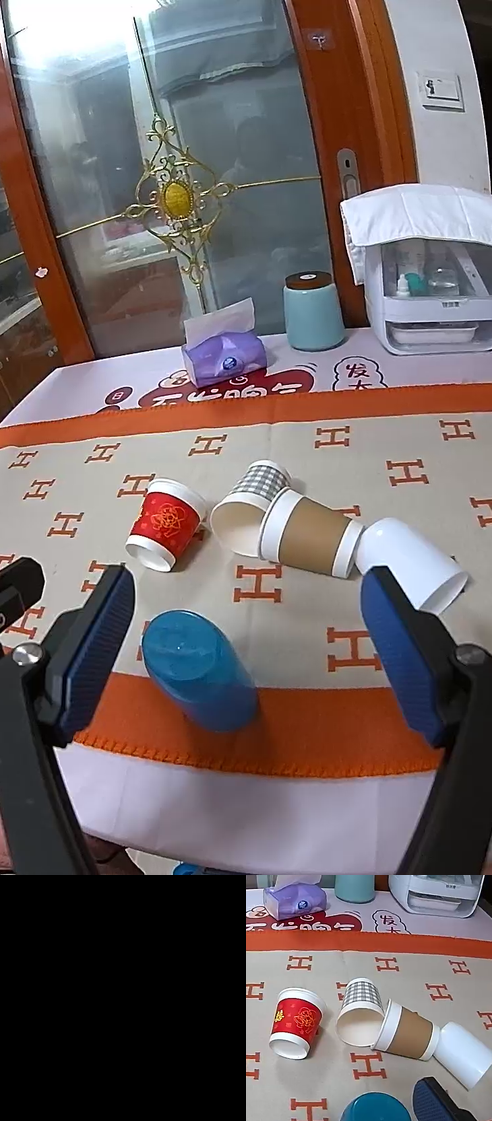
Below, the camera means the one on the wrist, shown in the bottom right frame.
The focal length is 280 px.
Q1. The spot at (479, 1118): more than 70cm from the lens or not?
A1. no

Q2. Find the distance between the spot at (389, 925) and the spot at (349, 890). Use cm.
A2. My estimate is 14.9cm.

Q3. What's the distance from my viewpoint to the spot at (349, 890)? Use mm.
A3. Around 694mm.

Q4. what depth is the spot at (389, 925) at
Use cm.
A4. Maybe 65.7cm.

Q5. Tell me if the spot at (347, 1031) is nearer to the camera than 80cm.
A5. yes

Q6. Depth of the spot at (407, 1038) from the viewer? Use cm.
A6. I'd estimate 35.5cm.

